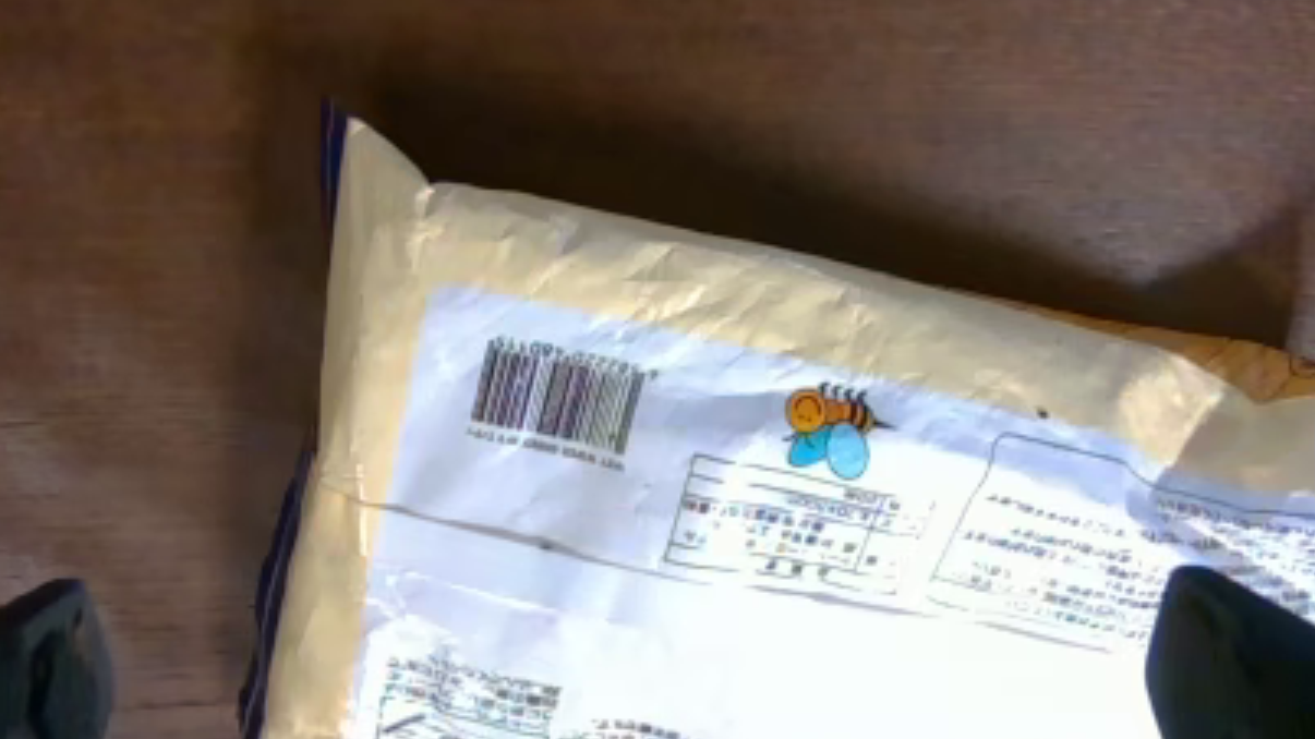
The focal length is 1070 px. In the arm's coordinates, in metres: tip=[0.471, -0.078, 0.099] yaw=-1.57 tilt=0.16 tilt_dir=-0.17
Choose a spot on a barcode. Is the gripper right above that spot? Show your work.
Barcode: at (551, 390)
Going straight down, the gripper lands at: (620, 341)
Gap right in the image ≈ -0.011 m
Gap up in the image ≈ -0.008 m
Image right, in the arm's axes = (cos(yaw), sin(yaw)) = (cos(-1.57), sin(-1.57)) = (0.001, -1.000)
Image up, in the arm's axes = (-sin(yaw), cos(yaw)) = (1.000, 0.001)
Move = gap right · image right + gap up · image up = -0.011 · (0.001, -1.000) + (-0.008) · (1.000, 0.001) = (-0.008, 0.011) m
Goal = tip + move = (0.471, -0.078) + (-0.008, 0.011) = (0.463, -0.067) m
Length of the move = √((-0.008)² + 0.011²) = 0.014 m
Lined up (within 0.02 m)? 0.014 < 0.02, so yes
